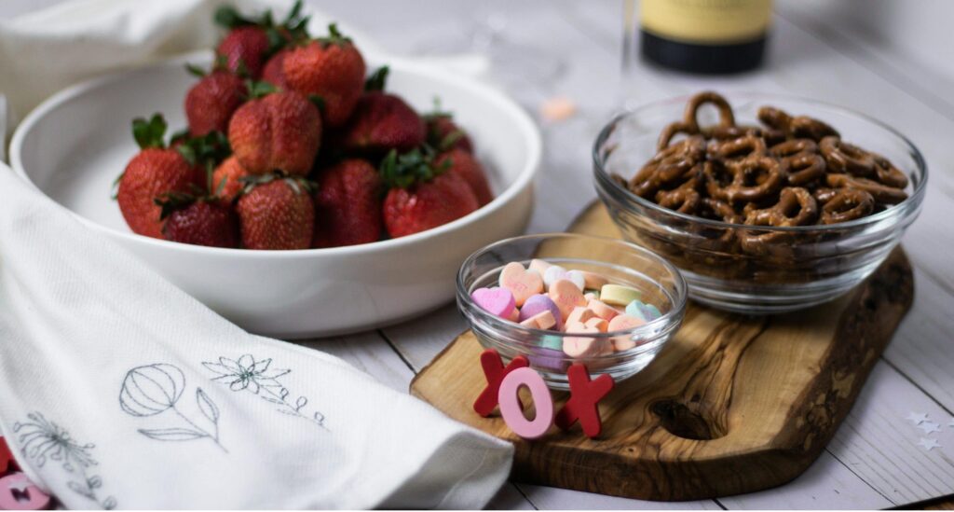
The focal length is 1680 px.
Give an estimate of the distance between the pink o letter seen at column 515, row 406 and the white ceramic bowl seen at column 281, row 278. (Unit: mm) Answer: 125
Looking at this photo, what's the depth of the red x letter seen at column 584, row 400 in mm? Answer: 637
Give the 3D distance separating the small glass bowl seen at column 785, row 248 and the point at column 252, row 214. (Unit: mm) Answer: 226
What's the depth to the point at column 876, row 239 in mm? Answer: 691
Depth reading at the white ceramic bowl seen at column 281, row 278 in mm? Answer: 702
